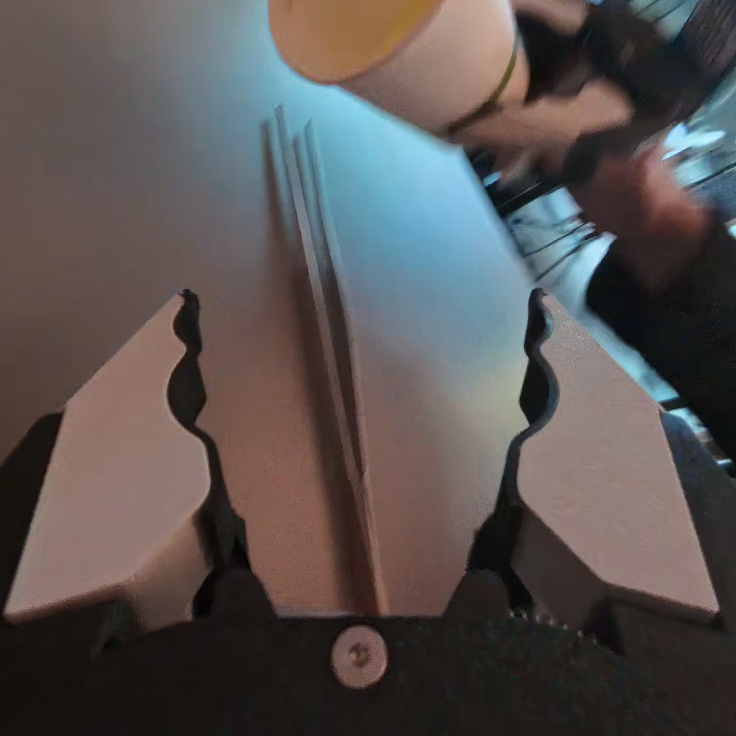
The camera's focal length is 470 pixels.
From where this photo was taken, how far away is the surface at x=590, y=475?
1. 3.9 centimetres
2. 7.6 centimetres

2

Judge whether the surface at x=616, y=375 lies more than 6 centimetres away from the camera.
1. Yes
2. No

1

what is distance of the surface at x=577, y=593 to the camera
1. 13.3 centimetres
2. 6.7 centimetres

2

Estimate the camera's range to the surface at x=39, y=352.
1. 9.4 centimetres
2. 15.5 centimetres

2

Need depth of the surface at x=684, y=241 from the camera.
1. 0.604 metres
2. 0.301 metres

2

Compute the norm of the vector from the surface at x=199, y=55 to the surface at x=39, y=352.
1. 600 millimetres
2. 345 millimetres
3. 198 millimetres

3

